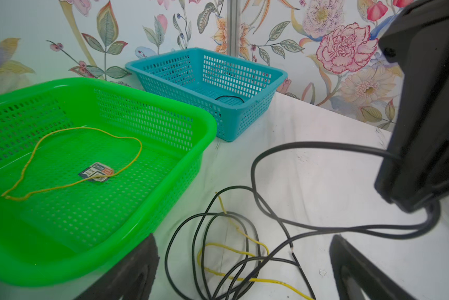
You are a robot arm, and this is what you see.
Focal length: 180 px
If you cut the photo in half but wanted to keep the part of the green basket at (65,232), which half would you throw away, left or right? Right
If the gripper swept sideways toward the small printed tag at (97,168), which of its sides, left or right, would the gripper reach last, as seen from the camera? Left
